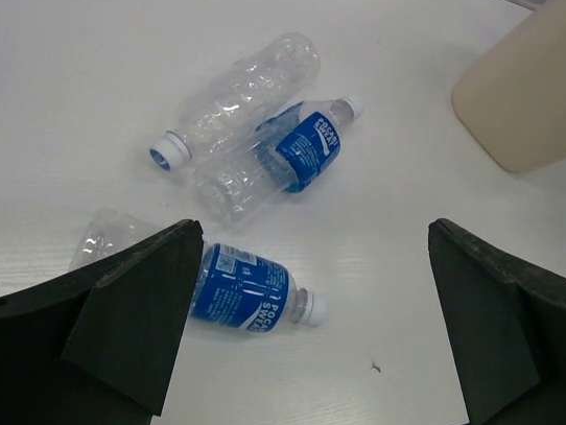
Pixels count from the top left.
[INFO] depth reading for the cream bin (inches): 18.8
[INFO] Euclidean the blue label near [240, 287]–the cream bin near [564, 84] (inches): 16.9
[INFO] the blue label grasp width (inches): 2.7
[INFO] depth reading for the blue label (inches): 12.7
